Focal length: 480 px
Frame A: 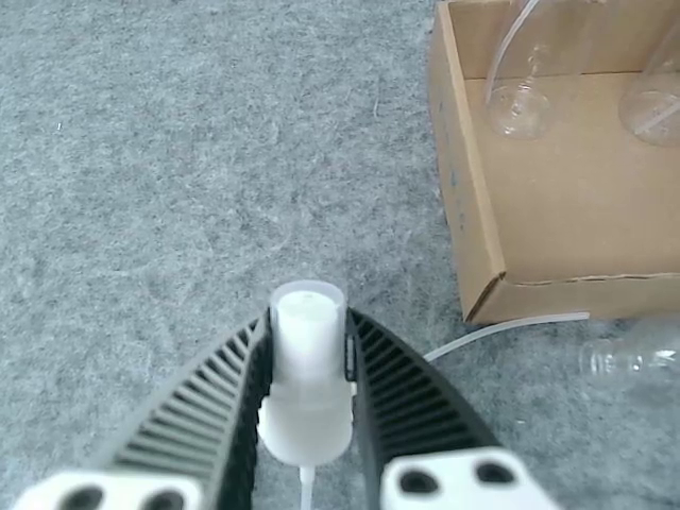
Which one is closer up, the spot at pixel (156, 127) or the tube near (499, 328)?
The tube near (499, 328).

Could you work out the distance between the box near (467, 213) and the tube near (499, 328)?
6.0 cm.

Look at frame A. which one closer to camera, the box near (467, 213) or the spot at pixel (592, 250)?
The box near (467, 213).

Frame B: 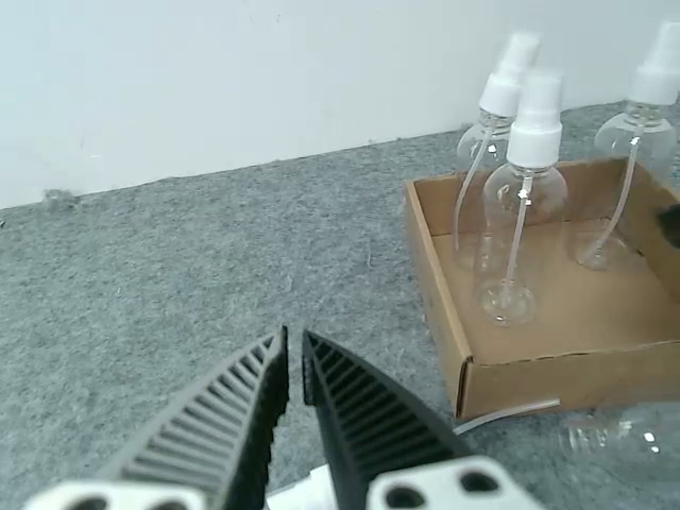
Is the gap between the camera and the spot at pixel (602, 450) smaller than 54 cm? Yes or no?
Yes.

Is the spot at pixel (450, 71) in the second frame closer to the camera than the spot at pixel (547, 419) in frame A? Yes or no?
No.

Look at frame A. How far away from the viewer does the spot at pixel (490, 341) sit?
23.4 cm.

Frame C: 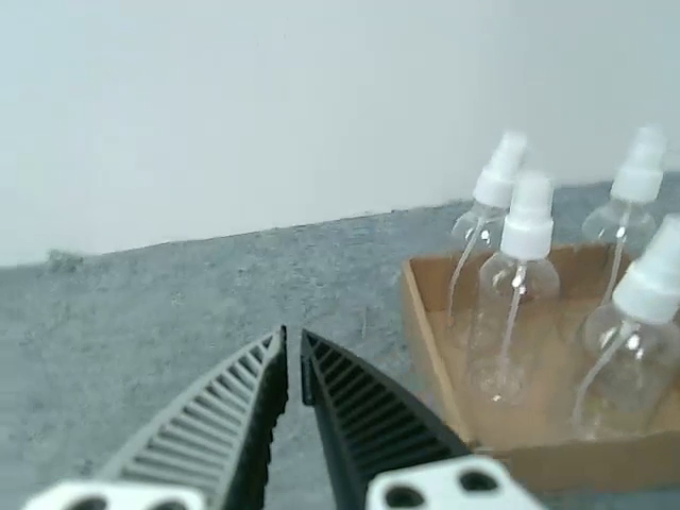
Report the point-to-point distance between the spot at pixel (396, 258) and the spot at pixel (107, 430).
29.5 cm.

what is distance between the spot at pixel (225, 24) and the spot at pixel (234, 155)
13.0 cm.

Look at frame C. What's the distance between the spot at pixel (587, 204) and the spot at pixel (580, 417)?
30.4 cm.

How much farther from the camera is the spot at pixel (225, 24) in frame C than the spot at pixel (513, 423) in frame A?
23.7 cm.

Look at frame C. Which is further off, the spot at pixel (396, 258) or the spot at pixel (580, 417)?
The spot at pixel (396, 258).

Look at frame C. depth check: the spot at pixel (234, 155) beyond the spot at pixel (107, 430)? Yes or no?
Yes.

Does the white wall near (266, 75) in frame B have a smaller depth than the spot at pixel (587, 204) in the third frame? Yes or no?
Yes.

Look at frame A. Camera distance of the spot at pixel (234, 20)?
37.6 cm.

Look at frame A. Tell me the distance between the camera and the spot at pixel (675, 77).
29.2 cm.

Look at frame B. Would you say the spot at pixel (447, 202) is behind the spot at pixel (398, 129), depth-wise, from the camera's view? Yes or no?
No.

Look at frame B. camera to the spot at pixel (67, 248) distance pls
43.3 cm.

